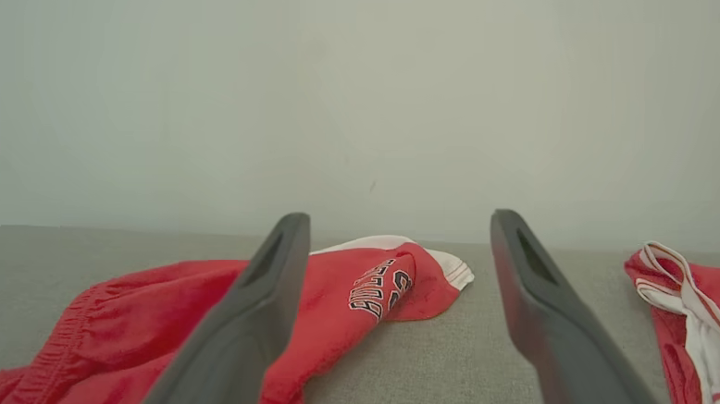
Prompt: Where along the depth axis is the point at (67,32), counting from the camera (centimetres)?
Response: Depth: 63.7 centimetres.

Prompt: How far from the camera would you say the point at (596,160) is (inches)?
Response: It's roughly 19.7 inches from the lens.

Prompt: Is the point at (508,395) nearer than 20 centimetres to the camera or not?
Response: nope

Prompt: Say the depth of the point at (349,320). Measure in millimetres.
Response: Depth: 289 millimetres.

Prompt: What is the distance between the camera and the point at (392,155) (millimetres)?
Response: About 569 millimetres from the camera.

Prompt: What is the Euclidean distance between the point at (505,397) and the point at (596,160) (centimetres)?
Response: Estimated: 35.1 centimetres.

